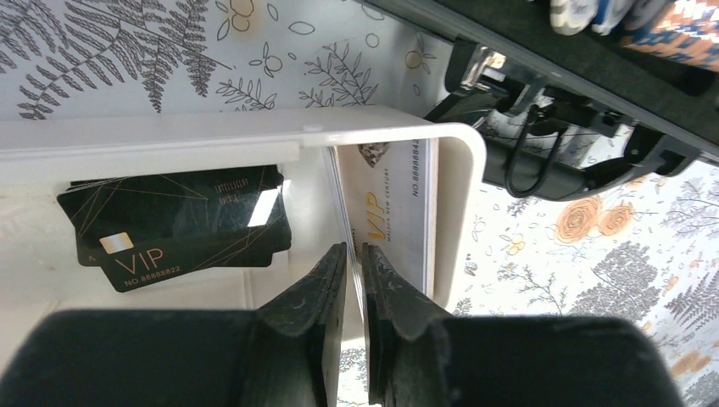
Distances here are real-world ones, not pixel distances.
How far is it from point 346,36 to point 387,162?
59mm

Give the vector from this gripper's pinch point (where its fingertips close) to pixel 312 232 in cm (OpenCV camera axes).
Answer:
(-2.3, -0.5, 4.2)

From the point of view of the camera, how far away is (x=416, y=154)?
13.7 centimetres

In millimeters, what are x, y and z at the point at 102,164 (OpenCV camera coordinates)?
(-72, -12, 100)

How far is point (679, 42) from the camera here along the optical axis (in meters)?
0.14

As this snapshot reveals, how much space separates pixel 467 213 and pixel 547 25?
0.07 meters

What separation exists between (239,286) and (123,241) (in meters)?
0.06

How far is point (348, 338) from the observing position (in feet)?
0.53

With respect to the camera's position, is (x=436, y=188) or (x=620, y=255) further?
(x=620, y=255)

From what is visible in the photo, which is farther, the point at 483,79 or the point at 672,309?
the point at 672,309

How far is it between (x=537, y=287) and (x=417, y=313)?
245 mm

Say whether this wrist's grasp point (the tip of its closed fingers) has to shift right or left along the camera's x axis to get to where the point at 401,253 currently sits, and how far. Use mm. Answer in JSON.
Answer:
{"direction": "right", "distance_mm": 20}

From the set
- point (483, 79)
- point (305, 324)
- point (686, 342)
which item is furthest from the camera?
point (686, 342)

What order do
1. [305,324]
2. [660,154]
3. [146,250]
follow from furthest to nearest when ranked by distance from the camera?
1. [660,154]
2. [146,250]
3. [305,324]

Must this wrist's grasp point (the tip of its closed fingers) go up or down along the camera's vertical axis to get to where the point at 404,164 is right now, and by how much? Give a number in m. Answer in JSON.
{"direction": "up", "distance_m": 0.036}

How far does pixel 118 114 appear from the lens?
0.15 metres

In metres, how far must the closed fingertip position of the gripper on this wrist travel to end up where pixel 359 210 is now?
0.04

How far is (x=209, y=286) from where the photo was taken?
0.613 feet

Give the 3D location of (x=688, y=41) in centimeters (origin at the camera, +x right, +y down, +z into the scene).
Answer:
(12.2, -6.1, 13.4)

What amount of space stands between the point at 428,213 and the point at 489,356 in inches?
4.46

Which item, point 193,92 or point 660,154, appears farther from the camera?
point 660,154

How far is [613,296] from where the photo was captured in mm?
326

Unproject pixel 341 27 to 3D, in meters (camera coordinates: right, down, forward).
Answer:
(-0.009, -0.077, 0.156)

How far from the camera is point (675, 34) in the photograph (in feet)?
0.44

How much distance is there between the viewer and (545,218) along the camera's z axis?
0.826ft

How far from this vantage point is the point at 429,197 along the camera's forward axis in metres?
0.14

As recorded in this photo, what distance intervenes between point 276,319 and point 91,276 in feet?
0.47
